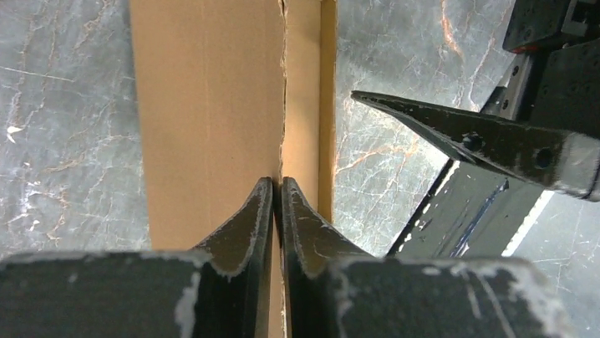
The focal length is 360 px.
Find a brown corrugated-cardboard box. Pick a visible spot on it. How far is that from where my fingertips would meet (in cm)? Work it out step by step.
Where the fingertips would meet: pixel (276, 183), depth: about 14.9 cm
Brown corrugated-cardboard box: pixel (235, 48), depth: about 15.2 cm
Ahead = object depth - fingertip depth = 15.2 - 14.9 = 0.3 cm
Right of the fingertips: about -1.7 cm
Down from the fingertips: about -5.6 cm
Total distance = sqrt(ahead^2 + right^2 + down^2) = sqrt(0.3^2 + (-1.7)^2 + (-5.6)^2) = 5.9 cm
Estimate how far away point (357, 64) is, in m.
0.307
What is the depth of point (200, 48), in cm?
17.6
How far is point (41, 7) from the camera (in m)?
0.247
